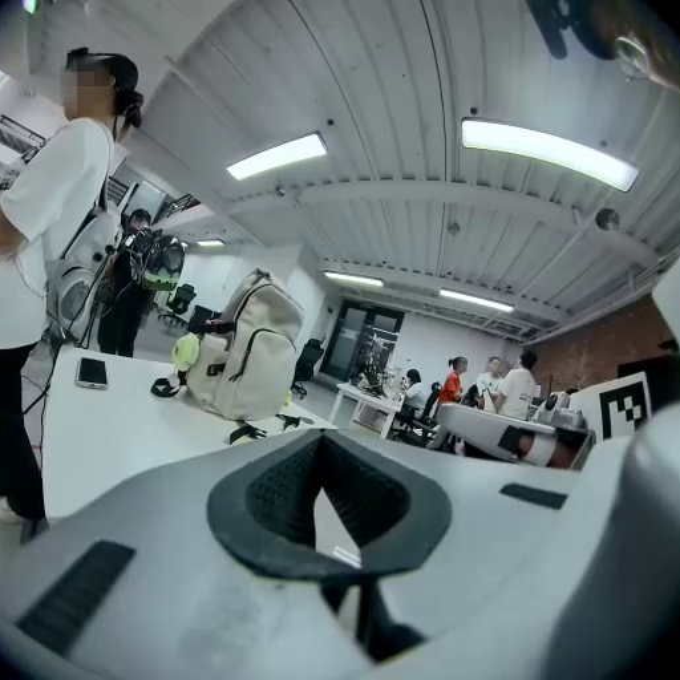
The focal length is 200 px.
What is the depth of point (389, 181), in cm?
174.2
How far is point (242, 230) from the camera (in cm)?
356.7
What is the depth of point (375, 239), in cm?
298.6
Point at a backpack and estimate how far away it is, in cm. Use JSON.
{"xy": [242, 373], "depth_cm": 51.2}
